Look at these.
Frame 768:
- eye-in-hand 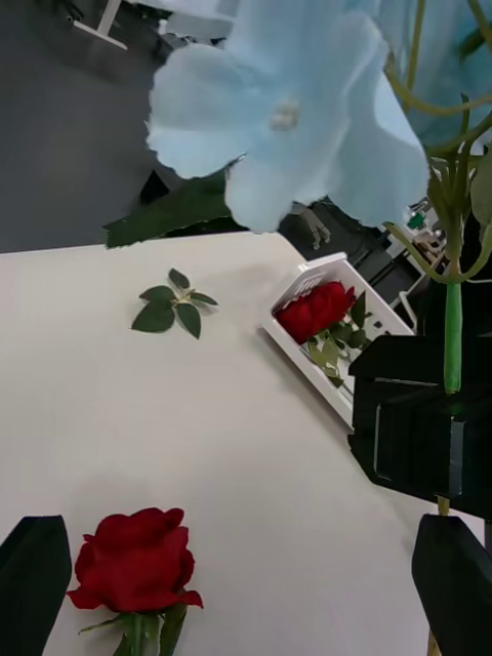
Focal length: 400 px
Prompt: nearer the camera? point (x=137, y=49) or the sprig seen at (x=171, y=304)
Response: the sprig seen at (x=171, y=304)

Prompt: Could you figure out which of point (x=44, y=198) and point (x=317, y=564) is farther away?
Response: point (x=44, y=198)

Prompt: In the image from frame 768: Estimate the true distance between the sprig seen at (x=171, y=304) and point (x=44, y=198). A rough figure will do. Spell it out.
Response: one hundred sixty-one centimetres

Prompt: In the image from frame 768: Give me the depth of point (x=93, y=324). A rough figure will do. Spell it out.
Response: forty-six centimetres

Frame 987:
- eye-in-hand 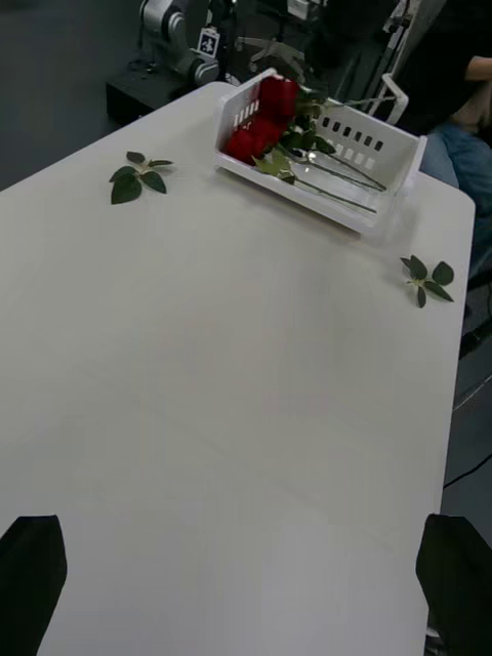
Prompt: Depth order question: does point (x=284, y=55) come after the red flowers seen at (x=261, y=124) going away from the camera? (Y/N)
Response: Y

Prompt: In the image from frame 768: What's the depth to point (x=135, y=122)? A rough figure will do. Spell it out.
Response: two hundred ninety-seven centimetres

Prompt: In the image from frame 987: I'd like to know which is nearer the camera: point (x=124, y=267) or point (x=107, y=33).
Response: point (x=124, y=267)

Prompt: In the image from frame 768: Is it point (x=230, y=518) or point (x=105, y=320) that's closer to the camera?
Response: point (x=230, y=518)

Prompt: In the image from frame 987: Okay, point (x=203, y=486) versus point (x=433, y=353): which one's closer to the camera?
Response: point (x=203, y=486)

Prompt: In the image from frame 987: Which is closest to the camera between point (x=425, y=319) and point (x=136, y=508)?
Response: point (x=136, y=508)

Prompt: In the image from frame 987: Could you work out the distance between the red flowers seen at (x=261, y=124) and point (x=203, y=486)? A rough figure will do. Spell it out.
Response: sixty-seven centimetres

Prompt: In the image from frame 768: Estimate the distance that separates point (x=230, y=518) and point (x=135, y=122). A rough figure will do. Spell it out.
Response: three hundred twenty centimetres

